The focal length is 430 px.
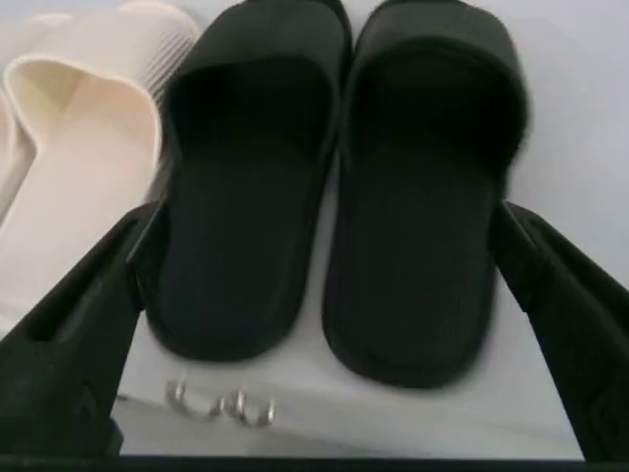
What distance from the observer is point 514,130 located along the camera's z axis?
23.4cm

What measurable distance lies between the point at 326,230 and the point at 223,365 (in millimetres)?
96

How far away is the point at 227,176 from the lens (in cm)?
26.2

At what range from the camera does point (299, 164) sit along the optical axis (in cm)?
25.9

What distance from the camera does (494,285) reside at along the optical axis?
0.726 ft

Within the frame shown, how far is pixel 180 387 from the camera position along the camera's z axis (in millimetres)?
229

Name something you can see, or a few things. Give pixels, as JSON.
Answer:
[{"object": "black slippers", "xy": [412, 209]}]

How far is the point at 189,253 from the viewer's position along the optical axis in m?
0.24

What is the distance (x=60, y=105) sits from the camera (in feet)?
0.99

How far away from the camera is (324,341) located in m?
0.23

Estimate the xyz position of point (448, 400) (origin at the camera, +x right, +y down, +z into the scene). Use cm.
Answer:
(6.5, 8.0, 20.8)

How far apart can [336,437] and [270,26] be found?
0.22 meters

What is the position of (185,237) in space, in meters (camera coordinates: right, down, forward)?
(-0.076, 0.001, 0.249)

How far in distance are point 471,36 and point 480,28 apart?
16mm

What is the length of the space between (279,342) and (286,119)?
0.435 feet
